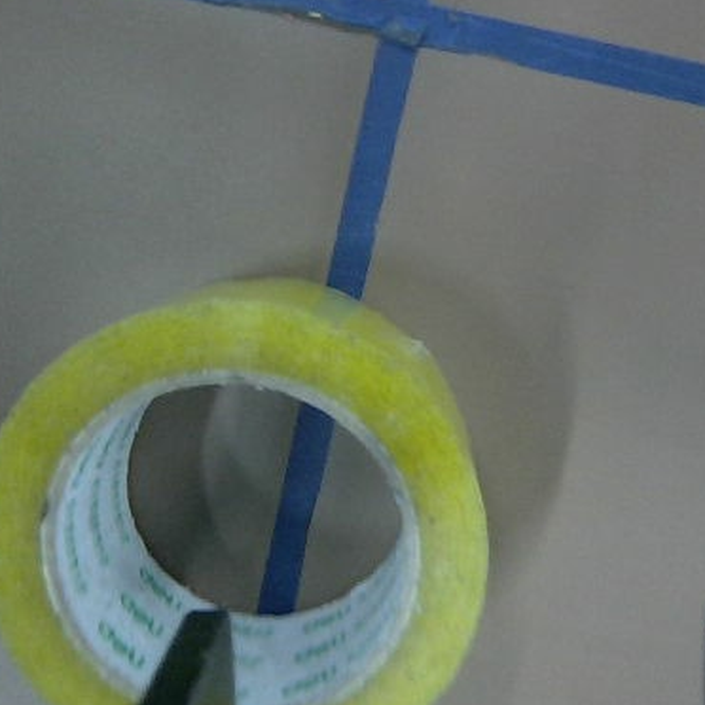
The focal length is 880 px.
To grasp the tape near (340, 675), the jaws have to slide left.
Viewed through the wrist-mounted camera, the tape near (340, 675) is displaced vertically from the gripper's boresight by 26 millimeters down.
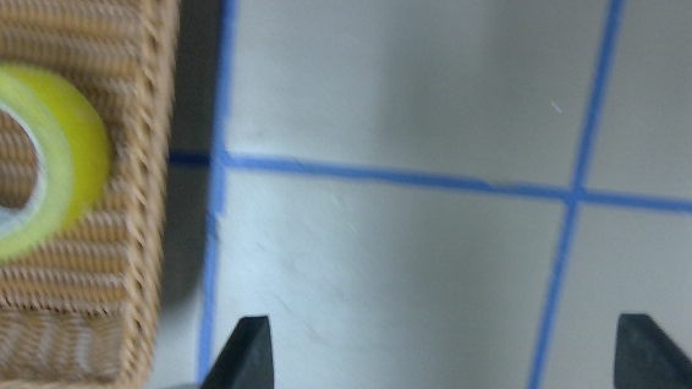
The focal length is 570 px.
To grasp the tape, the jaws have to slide left.
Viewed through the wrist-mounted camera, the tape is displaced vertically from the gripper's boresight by 41 millimeters up.
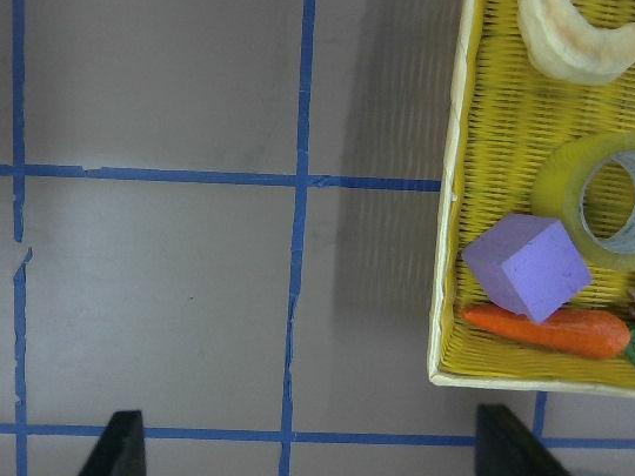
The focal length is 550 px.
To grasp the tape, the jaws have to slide right.
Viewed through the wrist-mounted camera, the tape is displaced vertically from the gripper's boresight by 70 millimeters up.
